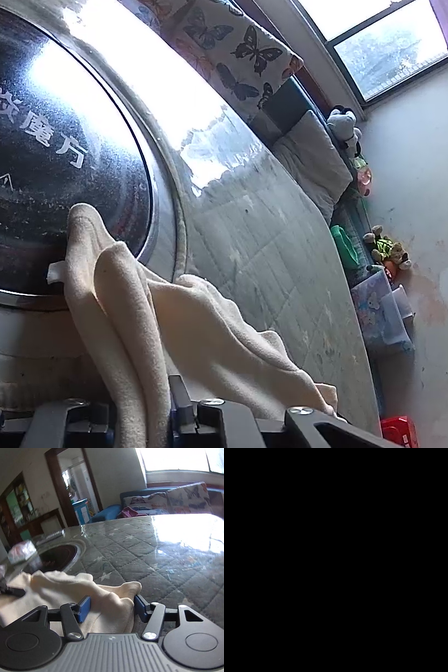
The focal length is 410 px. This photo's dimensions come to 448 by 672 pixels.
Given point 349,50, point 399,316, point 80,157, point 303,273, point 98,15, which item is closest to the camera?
point 80,157

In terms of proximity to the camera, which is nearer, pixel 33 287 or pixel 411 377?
pixel 33 287

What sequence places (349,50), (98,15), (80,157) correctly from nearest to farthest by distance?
(80,157), (98,15), (349,50)

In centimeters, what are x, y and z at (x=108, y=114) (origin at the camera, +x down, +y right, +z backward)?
(-8.5, -8.3, -29.3)

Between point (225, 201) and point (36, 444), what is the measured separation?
329 millimetres

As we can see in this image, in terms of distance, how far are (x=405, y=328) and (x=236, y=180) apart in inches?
79.88

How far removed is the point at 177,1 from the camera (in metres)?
1.58

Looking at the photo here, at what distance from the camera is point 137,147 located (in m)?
0.30

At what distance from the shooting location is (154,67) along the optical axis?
0.43 metres

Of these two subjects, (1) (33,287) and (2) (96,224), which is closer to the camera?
(1) (33,287)

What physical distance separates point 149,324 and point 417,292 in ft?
8.05

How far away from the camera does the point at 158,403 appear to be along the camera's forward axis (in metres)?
0.12

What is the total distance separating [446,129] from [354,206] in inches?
39.20

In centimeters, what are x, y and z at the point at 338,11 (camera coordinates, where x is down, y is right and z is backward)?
(-156.9, 89.9, -263.4)

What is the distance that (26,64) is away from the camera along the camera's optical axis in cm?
23.7

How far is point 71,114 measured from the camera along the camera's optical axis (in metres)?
0.25

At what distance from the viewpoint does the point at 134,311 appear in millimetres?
134

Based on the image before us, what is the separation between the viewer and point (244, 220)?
0.41m

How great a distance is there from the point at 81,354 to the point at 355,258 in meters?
2.29

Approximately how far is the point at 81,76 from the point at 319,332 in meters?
0.36

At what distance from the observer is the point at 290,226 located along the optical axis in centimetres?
54.5

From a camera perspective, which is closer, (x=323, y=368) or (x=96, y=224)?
(x=96, y=224)

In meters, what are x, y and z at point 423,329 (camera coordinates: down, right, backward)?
(0.548, 1.175, -2.105)
